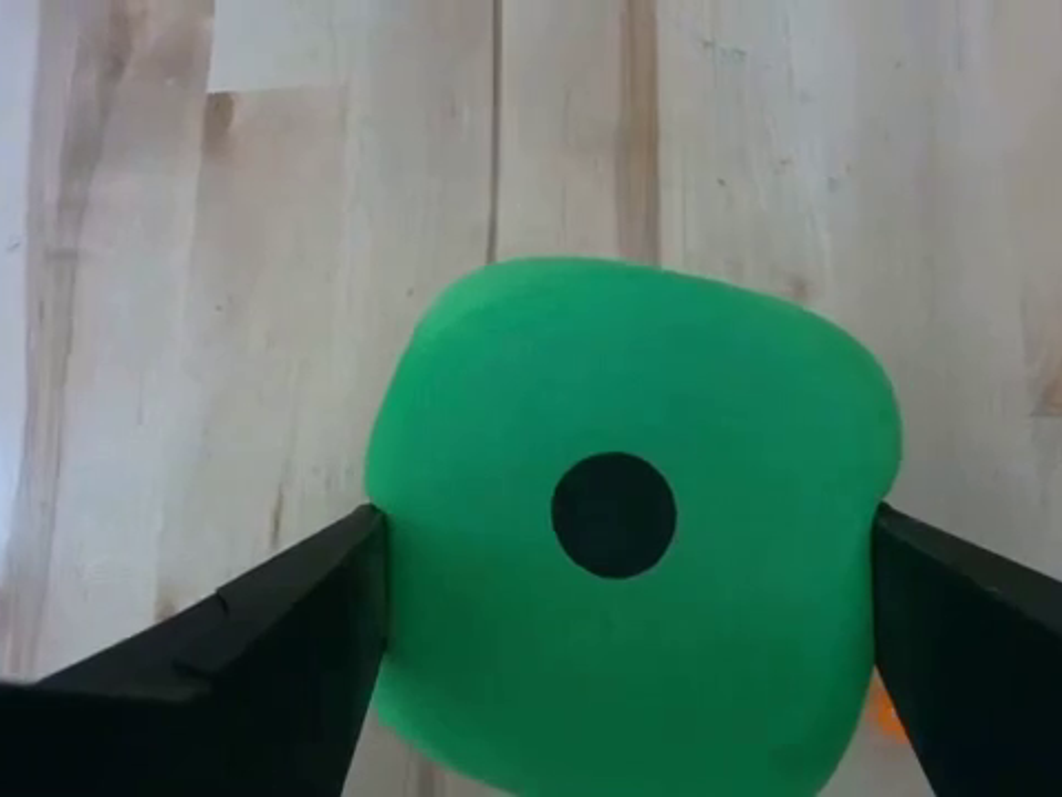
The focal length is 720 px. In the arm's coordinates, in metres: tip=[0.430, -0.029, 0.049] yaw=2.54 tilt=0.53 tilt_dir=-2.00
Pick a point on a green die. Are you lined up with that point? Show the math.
Green die: at (636, 521)
Spot straight below the gripper: (627, 529)
Error right in the picture ≈ 0.001 m
Error up in the picture ≈ 0.001 m
Picture right, in the arm's axes = (cos(yaw), sin(yaw)) = (cos(2.54), sin(2.54)) = (-0.824, 0.566)
Picture up, in the arm's axes = (-sin(yaw), cos(yaw)) = (-0.566, -0.824)
Move = error right × picture right + error up × picture up = 0.001 × (-0.824, 0.566) + 0.001 × (-0.566, -0.824) = (-0.001, 0.000) m
New position = tip + move = (0.430, -0.029) + (-0.001, 0.000) = (0.429, -0.029) m
Distance to move = √((-0.001)² + 0.000²) = 0.001 m
Lined up (within 0.02 m)? 0.001 < 0.02, so yes
